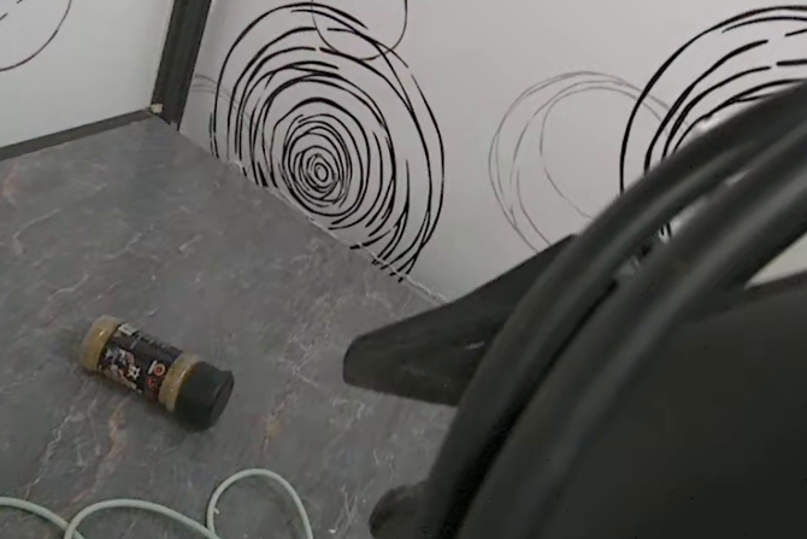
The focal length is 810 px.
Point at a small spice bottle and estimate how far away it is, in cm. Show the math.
Location: (157, 371)
Edges: (84, 341), (224, 407)
Span in the image = √((224 − 84)² + (407 − 341)²) = 155 px
True span ≈ 11.0 cm
Distance from the camera = focal length × true span / span in the image = 810 × 11.0 / 155 = 57.5 cm
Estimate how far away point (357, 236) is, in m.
0.93
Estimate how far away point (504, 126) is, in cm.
81.1
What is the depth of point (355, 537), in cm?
55.8
